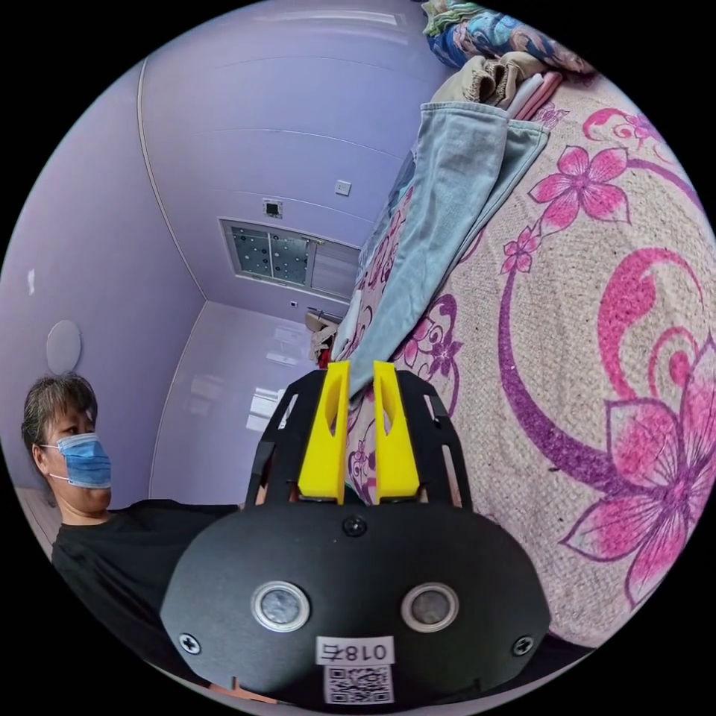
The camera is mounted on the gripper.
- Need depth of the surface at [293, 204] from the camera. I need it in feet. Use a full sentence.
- Looking through the camera, the surface at [293, 204] is about 4.1ft away.
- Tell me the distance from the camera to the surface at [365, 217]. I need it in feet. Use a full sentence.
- The image puts the surface at [365, 217] at a depth of 4.3ft.
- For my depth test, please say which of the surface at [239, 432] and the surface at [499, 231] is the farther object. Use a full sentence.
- Out of the surface at [239, 432] and the surface at [499, 231], the one further from the camera is the surface at [239, 432].
